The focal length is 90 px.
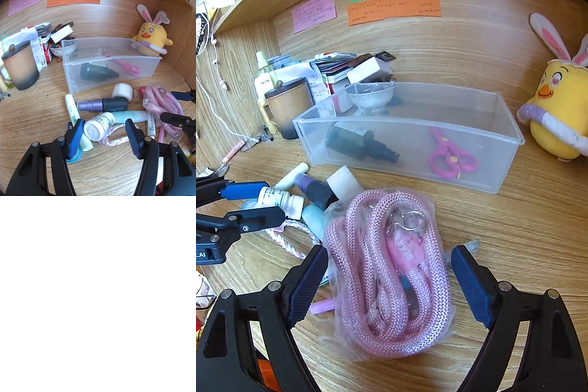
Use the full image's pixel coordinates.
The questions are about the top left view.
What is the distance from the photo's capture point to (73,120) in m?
0.135

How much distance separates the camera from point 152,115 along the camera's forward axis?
152 millimetres

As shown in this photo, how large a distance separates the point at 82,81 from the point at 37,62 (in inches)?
7.86

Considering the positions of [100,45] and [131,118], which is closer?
[131,118]

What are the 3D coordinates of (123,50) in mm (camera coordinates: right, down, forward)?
(98, -189, 320)

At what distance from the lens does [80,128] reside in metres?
0.101

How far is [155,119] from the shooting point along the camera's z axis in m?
0.149

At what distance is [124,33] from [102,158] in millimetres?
492

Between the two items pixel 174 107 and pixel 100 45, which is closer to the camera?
pixel 174 107

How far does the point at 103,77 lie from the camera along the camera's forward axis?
0.627 ft

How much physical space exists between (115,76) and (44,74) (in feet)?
0.673

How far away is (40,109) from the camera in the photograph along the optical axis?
16.8 cm

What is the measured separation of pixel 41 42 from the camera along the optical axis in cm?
20.3

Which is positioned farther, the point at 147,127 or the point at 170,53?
the point at 170,53

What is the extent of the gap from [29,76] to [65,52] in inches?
5.40

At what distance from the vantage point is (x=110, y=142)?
12.2 cm

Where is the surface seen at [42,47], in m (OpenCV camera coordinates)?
(-0.172, -0.152, 0.216)
